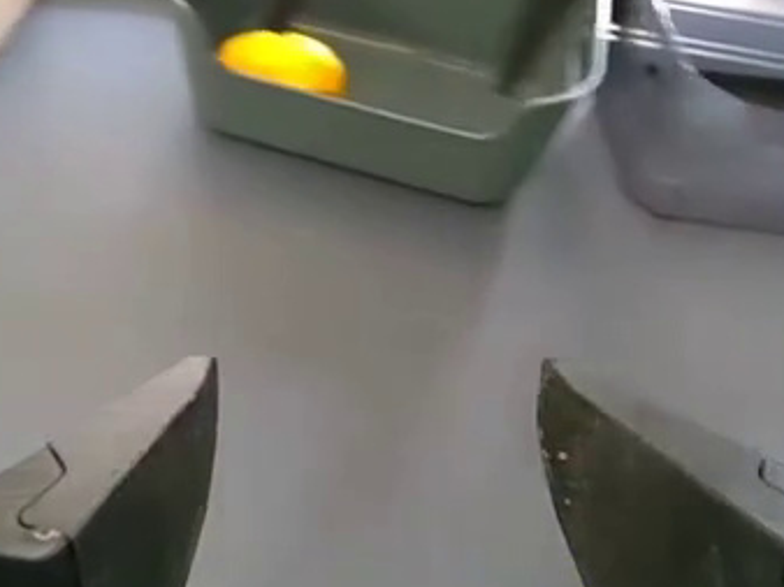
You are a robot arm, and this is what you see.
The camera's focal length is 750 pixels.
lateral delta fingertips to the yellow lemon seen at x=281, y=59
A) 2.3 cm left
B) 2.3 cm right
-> A)
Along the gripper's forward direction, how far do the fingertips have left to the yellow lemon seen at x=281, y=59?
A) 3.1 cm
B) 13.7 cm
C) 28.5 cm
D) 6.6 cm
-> C)
